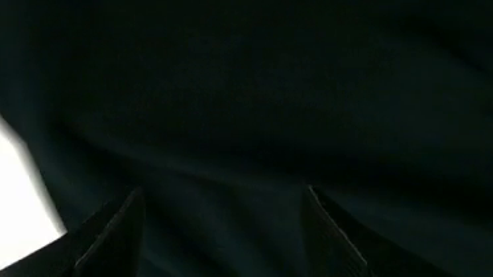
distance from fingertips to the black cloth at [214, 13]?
61 mm.

